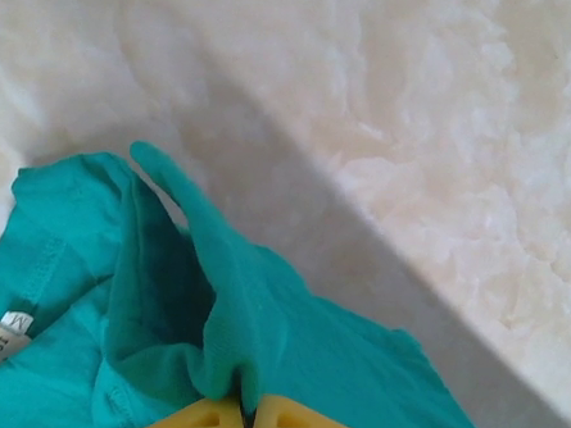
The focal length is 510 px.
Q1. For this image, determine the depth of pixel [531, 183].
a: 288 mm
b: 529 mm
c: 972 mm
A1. a

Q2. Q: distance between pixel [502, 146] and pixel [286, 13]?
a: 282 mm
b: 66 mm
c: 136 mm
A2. c

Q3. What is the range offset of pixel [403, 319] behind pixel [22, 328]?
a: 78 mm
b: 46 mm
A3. a

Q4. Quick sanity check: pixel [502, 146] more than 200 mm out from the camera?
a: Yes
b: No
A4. a

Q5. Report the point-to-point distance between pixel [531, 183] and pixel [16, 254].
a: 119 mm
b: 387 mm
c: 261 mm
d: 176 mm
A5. c

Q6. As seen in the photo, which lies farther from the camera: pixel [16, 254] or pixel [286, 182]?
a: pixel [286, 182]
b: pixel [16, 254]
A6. a

